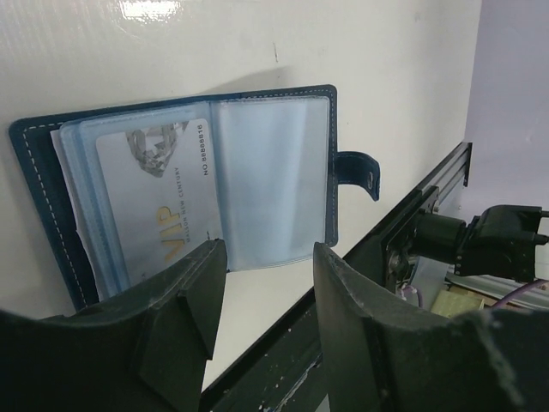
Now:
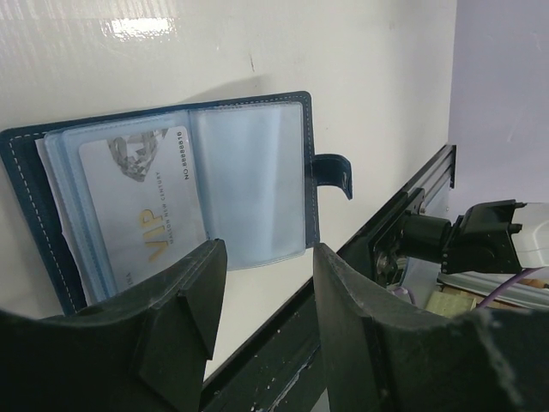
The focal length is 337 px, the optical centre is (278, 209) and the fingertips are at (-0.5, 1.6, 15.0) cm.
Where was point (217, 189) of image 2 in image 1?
[236, 186]
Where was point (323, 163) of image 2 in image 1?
[346, 161]
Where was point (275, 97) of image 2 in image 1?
[300, 90]
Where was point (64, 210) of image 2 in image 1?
[79, 206]
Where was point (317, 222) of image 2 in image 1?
[336, 222]
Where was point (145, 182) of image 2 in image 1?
[163, 177]
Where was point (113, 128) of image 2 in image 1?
[132, 120]
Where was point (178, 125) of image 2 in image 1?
[199, 118]
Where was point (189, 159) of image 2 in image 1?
[208, 154]
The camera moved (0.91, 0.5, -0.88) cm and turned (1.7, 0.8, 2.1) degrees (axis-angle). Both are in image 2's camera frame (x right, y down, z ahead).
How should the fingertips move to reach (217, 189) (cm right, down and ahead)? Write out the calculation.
In image 1: (236, 186)
Lens distortion: small
Corrected for the turn = (236, 186) rotated by (-1.7, -0.8, -2.1) degrees = (231, 198)
Parallax in x = 231 - 217 = 14 px
Pixels from centre = 231 - 278 = -47 px
Depth = (focal length × move right - pixels from centre × move ahead) / parallax = (337 × 0.91 - (-47) × (-0.88)) / 14 = (306.67 - 41.36) / 14 = 265.31 / 14 = 19.0 cm
Right of the camera = (x - centre x) × depth / focal length = (217 - 278) × 19.0 / 337 = -3.4 cm
Down from the camera = (y - centre y) × depth / focal length = (189 - 209) × 19.0 / 337 = -1.1 cm
From the fingertips = (right, down, depth) - fingertips = (-3.4, -1.1, 19.0) - (-0.5, 1.6, 15.0) = (-2.9, -2.7, 4.0) cm
Between the fingers? no
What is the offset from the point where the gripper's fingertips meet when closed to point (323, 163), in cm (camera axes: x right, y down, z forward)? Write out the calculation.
In image 1: (346, 161)
Lens distortion: small
Corrected for the turn = (346, 161) rotated by (-1.7, -0.8, -2.1) degrees = (339, 169)
Parallax in x = 339 - 323 = 16 px
Pixels from centre = 339 - 278 = 61 px
Depth = (focal length × move right - pixels from centre × move ahead) / parallax = (337 × 0.91 - 61 × (-0.88)) / 16 = (306.67 - (-53.68)) / 16 = 360.35 / 16 = 22.5 cm
Right of the camera = (x - centre x) × depth / focal length = (323 - 278) × 22.5 / 337 = 3.0 cm
Down from the camera = (y - centre y) × depth / focal length = (163 - 209) × 22.5 / 337 = -3.1 cm
From the fingertips = (right, down, depth) - fingertips = (3.0, -3.1, 22.5) - (-0.5, 1.6, 15.0) = (3.5, -4.7, 7.5) cm
Between the fingers? no
